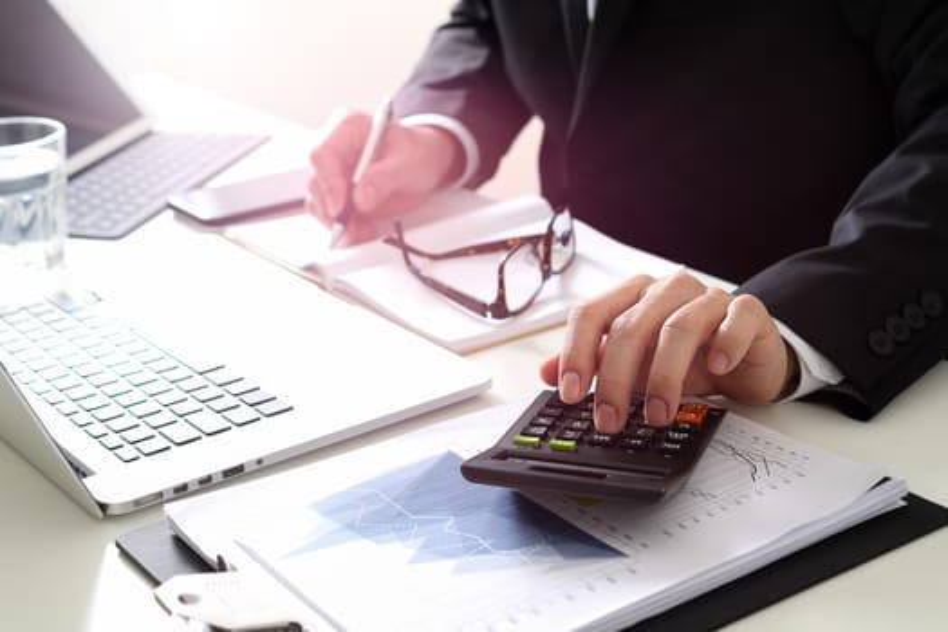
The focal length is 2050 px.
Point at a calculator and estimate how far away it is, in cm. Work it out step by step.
Position in the image: (596, 454)
Edge pixels: (463, 463), (708, 443)
Size in the image = sqrt((708 - 463)^2 + (463 - 443)^2) = 246 px
True size ≈ 12.3 cm
Distance from the camera = focal length * true size / size in the image = 2050 * 12.3 / 246 = 102.5 cm
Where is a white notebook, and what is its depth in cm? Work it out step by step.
Position in the image: (450, 232)
Edge pixels: (226, 232), (678, 268)
Size in the image = sqrt((678 - 226)^2 + (268 - 232)^2) = 453 px
True size ≈ 29.2 cm
Distance from the camera = focal length * true size / size in the image = 2050 * 29.2 / 453 = 132.1 cm
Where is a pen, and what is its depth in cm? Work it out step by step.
Position in the image: (362, 165)
Edge pixels: (331, 246), (389, 98)
Size in the image = sqrt((389 - 331)^2 + (246 - 98)^2) = 159 px
True size ≈ 11.2 cm
Distance from the camera = focal length * true size / size in the image = 2050 * 11.2 / 159 = 144.4 cm
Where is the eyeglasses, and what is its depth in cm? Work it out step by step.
Position in the image: (510, 268)
Edge pixels: (412, 273), (573, 259)
Size in the image = sqrt((573 - 412)^2 + (273 - 259)^2) = 162 px
True size ≈ 10.3 cm
Distance from the camera = focal length * true size / size in the image = 2050 * 10.3 / 162 = 130.3 cm
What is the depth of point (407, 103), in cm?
157.8
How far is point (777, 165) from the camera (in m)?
1.478
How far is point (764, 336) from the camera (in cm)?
111.0
